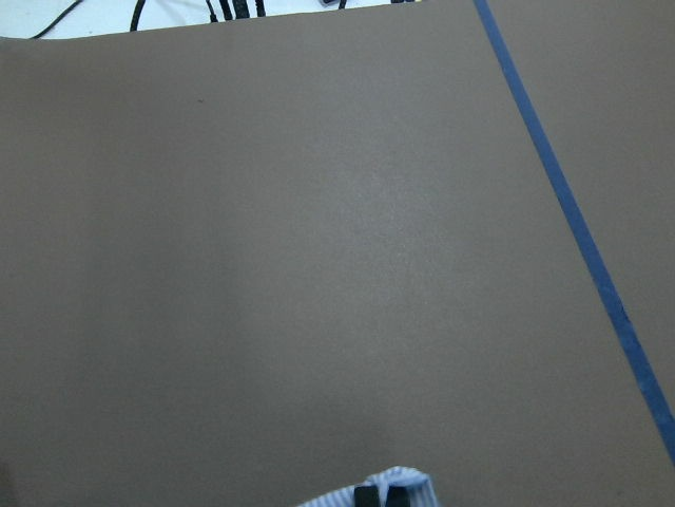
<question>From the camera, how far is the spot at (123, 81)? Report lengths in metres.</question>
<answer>0.339</answer>
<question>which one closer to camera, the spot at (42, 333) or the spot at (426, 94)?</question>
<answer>spot at (42, 333)</answer>
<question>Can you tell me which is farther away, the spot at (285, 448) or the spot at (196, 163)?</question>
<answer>spot at (196, 163)</answer>
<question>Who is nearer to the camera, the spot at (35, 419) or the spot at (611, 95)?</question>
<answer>spot at (35, 419)</answer>
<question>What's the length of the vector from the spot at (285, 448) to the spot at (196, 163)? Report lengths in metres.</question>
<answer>0.179</answer>
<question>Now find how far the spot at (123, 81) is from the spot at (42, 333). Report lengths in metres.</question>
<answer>0.182</answer>
